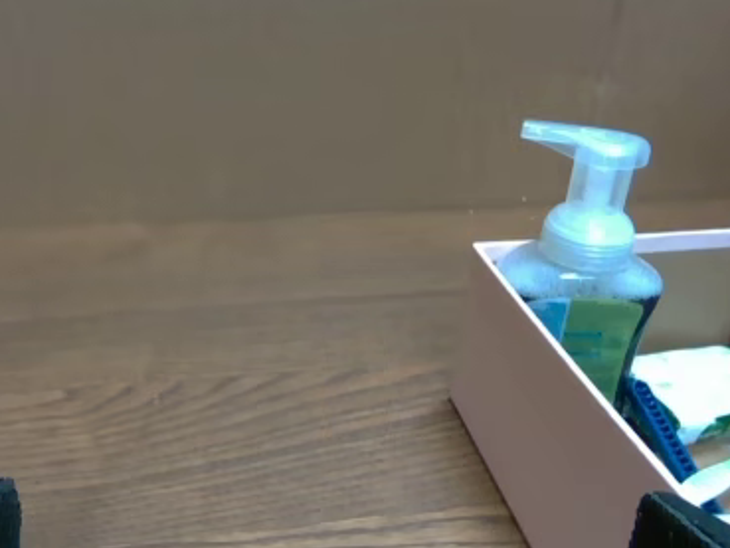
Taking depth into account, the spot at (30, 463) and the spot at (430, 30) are 46 centimetres apart.
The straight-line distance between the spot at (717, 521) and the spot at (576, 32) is 59 centimetres.
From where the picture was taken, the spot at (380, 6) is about 55 centimetres away.
